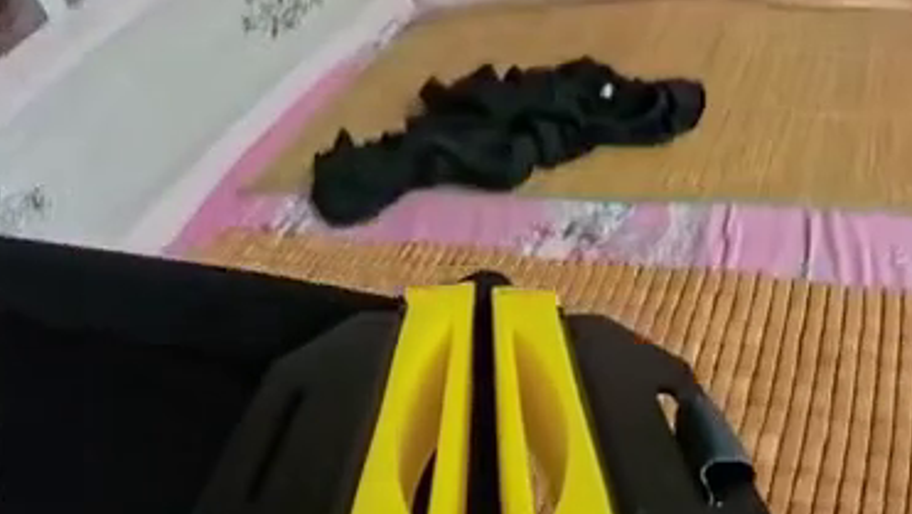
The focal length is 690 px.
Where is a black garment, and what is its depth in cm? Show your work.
Pixel: (490, 131)
Edges: (309, 179), (677, 79)
Size in the image = √((677 - 309)² + (179 - 79)²) = 381 px
Physical size ≈ 82.6 cm
Distance = focal length × physical size / size in the image = 690 × 82.6 / 381 = 149.6 cm
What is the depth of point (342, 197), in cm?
145.5
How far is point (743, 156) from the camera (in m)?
1.179
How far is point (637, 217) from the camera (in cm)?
115.6
